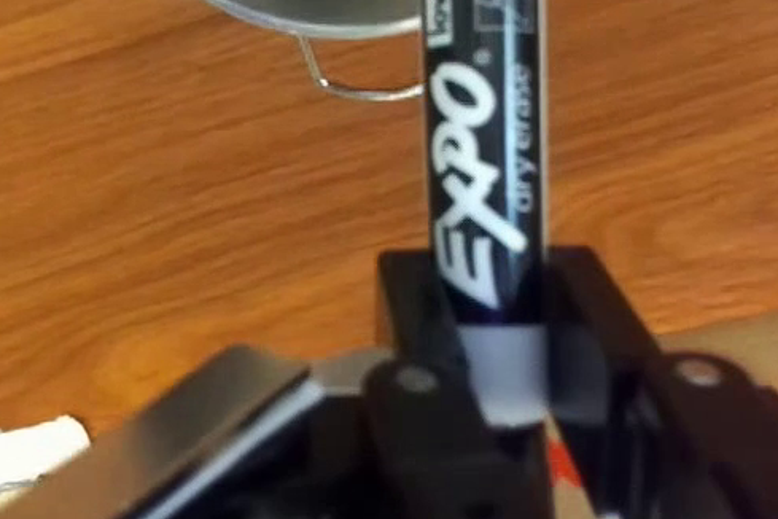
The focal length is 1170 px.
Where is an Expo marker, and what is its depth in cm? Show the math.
Pixel: (484, 19)
Opposite edges: (424, 94), (543, 92)
Apparent size = sqrt((543 - 424)^2 + (94 - 92)^2) = 119 px
Physical size: about 1.6 cm
Depth = focal length * physical size / apparent size = 1170 * 1.6 / 119 = 15.7 cm
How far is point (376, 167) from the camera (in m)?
0.352
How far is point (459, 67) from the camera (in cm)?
15.8
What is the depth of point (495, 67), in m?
0.157
